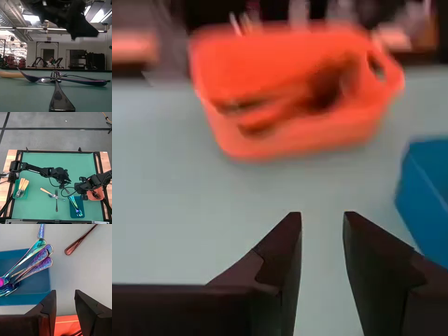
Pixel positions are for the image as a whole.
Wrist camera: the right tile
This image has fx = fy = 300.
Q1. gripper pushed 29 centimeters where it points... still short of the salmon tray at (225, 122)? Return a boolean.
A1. False

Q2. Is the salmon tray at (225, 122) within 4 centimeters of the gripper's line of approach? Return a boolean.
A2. False

